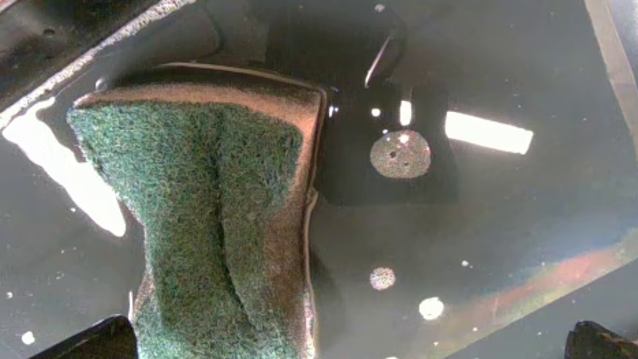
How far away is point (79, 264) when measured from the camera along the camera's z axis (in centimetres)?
13.6

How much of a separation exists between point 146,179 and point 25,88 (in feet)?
0.145

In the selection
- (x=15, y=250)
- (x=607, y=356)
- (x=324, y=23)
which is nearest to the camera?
(x=607, y=356)

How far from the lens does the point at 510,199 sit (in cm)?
12.8

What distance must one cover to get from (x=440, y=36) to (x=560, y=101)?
0.127 ft

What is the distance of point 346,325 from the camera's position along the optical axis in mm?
144

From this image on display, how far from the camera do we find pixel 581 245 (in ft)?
0.435

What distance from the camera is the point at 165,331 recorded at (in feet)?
0.348

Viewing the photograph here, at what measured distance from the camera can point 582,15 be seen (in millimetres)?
109

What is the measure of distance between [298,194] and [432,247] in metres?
0.053

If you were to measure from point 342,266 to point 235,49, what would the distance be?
0.070 meters

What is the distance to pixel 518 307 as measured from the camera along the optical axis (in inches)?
5.56

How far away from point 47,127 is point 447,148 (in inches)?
4.22

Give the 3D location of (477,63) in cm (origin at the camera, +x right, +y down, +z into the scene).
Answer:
(4.2, -3.0, 11.4)

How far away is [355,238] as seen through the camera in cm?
13.3

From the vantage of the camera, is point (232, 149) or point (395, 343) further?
point (395, 343)

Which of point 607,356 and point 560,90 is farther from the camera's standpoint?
point 560,90

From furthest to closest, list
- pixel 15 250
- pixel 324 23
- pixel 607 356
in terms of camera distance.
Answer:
pixel 15 250
pixel 324 23
pixel 607 356

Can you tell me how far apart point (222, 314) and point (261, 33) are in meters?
0.069

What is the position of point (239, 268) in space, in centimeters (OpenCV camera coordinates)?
(-1.8, 2.0, 10.2)

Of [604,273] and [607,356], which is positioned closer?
[607,356]

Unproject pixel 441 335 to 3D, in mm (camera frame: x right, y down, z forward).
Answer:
(41, 52, 145)

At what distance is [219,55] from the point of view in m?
0.114
